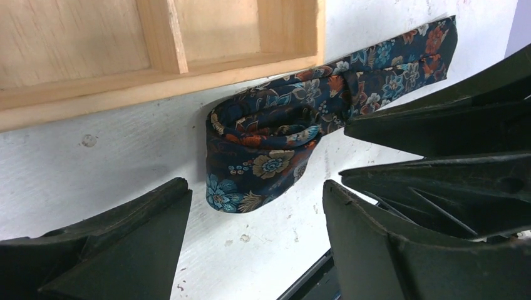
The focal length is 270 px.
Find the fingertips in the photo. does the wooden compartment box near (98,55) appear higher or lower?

higher

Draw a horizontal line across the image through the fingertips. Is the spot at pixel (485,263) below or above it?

below

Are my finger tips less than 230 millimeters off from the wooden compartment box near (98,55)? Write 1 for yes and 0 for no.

1

